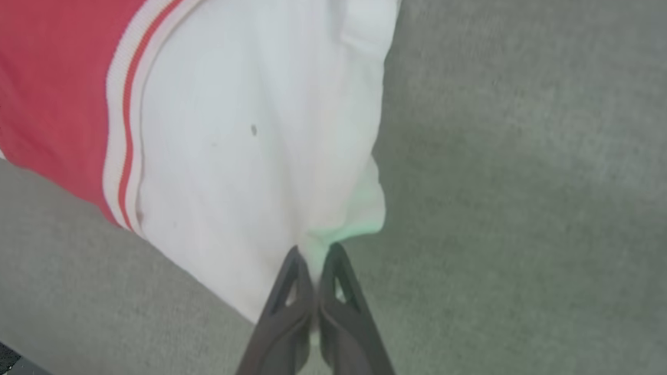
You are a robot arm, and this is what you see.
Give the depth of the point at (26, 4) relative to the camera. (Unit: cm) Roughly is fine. 16 cm
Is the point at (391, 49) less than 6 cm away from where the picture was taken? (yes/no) no
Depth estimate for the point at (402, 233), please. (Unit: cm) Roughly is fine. 15 cm
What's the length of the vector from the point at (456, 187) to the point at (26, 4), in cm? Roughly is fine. 20 cm
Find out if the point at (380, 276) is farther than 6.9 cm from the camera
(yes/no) yes
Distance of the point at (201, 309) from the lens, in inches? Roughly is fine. 7 in
